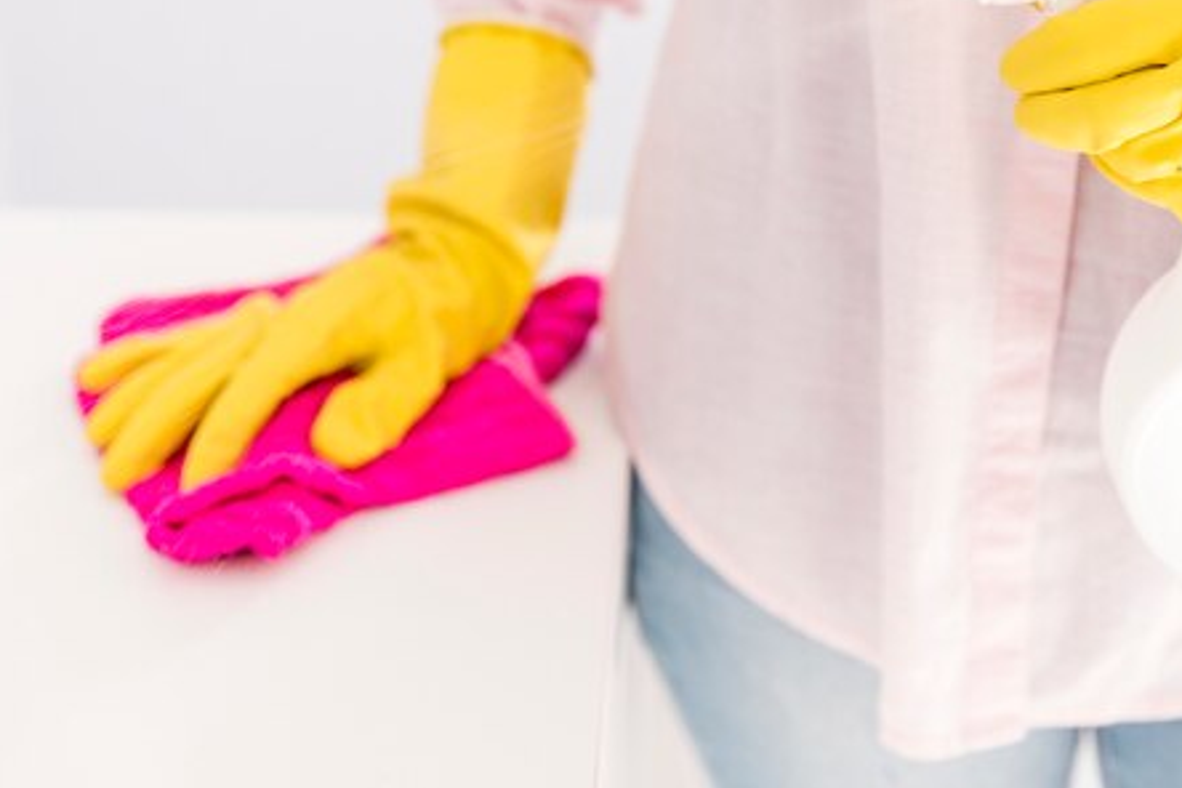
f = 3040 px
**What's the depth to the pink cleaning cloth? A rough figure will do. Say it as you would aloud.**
one hundred nineteen centimetres

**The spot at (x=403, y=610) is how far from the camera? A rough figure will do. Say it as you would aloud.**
one hundred eleven centimetres

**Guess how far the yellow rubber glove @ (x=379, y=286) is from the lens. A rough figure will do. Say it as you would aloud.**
one hundred twenty-four centimetres

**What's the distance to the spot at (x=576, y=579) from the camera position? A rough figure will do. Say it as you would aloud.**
one hundred fourteen centimetres

